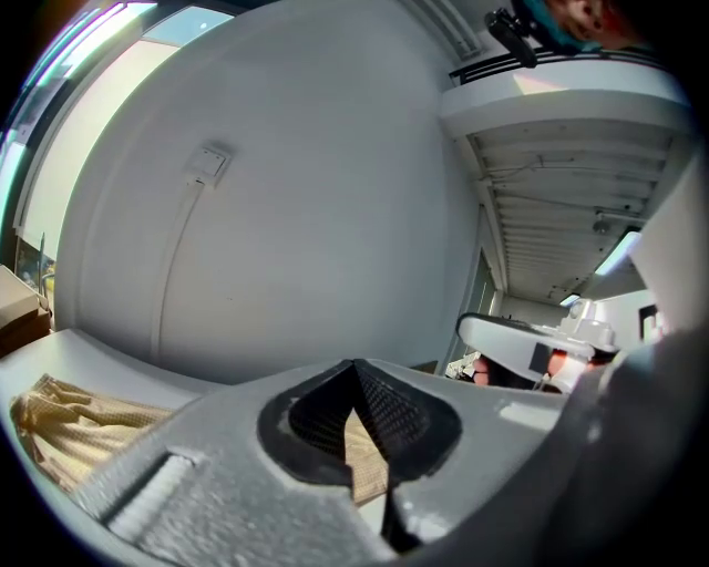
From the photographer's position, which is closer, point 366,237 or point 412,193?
point 366,237

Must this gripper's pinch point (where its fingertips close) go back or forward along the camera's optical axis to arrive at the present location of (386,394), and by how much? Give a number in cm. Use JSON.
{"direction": "back", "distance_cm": 3.7}

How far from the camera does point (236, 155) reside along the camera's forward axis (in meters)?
0.322

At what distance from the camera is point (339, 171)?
503 millimetres

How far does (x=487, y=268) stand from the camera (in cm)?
270.5

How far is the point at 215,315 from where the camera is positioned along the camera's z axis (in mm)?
355

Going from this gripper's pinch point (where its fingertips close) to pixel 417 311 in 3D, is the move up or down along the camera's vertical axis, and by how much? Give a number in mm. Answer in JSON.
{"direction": "down", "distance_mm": 132}

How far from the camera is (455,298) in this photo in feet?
4.297

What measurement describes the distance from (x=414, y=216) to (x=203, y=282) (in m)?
0.873

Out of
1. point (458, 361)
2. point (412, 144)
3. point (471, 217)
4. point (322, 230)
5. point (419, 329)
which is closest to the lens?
point (322, 230)

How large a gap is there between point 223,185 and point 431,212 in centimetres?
96.0

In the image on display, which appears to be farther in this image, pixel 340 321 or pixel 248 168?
pixel 340 321

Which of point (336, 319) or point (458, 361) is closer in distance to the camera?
point (336, 319)

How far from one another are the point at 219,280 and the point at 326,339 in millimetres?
382

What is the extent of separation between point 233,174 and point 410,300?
0.888 m

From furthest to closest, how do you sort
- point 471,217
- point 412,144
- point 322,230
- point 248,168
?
point 471,217, point 412,144, point 322,230, point 248,168

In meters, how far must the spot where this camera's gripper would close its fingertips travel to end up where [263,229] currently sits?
0.426

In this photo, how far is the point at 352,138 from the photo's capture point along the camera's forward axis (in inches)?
19.87

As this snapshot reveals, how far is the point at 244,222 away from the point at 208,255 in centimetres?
12.2

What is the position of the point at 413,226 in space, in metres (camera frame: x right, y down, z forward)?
(0.302, -0.264, 0.780)

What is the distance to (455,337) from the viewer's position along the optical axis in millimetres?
1448

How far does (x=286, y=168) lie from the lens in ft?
1.332

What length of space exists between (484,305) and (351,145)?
3935mm

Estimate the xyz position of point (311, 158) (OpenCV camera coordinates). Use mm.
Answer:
(-126, -373, 441)

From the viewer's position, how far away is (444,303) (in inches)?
45.60

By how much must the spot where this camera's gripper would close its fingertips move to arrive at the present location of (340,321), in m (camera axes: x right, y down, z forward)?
(-0.052, 0.100, 0.484)

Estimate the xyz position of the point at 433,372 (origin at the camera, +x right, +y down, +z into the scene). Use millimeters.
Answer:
(700, 808, 1250)
